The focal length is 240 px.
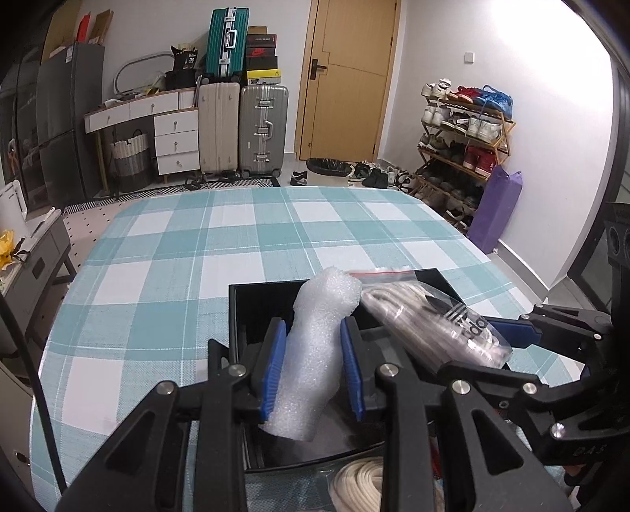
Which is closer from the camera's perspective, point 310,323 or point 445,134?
point 310,323

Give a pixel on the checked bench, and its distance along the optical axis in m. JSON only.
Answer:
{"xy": [165, 252], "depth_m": 0.285}

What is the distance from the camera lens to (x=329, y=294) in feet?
0.397

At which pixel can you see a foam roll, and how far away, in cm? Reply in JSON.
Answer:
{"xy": [315, 346], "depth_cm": 11.0}

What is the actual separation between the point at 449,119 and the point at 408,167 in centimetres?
86.2

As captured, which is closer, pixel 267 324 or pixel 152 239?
pixel 267 324

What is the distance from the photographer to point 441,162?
1549 mm

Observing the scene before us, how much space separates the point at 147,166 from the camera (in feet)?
4.786

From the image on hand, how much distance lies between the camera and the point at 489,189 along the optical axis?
3.435 feet

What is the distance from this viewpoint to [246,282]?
0.264m

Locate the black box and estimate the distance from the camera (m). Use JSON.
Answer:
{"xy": [252, 299], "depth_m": 0.164}

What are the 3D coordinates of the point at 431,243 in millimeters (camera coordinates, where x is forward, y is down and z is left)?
(385, -31, -205)

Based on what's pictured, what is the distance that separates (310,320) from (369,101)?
2582mm

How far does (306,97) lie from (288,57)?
0.442 meters

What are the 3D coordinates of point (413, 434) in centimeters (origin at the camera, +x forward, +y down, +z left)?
(4.8, 4.6, -2.6)

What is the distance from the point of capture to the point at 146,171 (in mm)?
1465

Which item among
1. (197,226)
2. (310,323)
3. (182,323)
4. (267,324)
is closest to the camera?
(310,323)

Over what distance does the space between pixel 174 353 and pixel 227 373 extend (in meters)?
0.145

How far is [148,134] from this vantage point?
1.392 metres

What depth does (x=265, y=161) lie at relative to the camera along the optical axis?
168.7 centimetres
